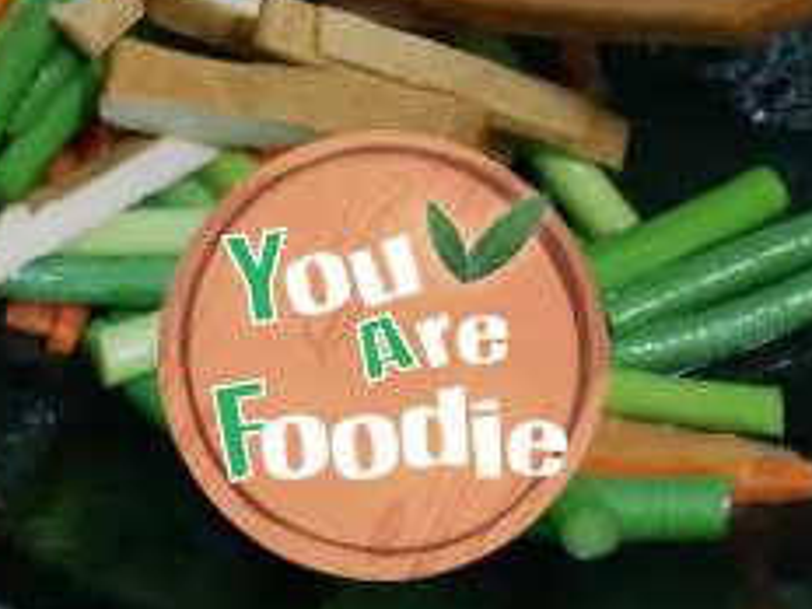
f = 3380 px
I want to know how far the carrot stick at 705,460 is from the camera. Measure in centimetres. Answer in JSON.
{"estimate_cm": 52.8}
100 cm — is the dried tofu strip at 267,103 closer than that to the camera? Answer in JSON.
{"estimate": true}
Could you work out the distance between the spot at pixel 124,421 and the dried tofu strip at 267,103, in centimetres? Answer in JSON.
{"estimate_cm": 5.6}
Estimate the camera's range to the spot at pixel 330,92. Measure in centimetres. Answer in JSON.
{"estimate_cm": 53.6}
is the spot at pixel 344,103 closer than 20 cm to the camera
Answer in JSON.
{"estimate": false}
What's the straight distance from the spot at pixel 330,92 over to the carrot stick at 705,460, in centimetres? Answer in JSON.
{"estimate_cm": 8.2}
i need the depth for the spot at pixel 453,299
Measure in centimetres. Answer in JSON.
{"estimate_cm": 51.5}
